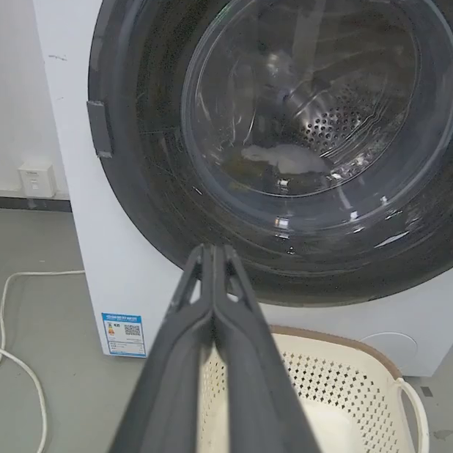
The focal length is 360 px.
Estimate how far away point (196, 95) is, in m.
0.42
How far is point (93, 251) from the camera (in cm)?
53.8
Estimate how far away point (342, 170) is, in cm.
46.9
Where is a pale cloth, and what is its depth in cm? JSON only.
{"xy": [282, 156], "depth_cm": 46.9}
